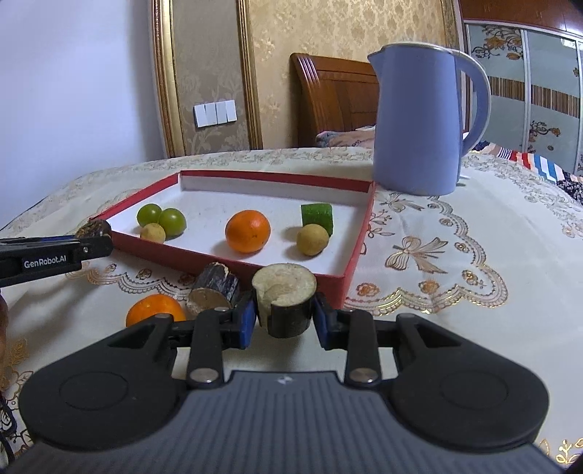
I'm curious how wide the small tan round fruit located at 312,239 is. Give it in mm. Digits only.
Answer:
30
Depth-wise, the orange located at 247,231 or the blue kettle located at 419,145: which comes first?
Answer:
orange
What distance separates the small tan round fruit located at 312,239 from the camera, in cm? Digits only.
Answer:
24.1
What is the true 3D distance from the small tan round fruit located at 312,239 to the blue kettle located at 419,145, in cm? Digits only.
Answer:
23.8
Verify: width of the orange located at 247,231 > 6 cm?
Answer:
No
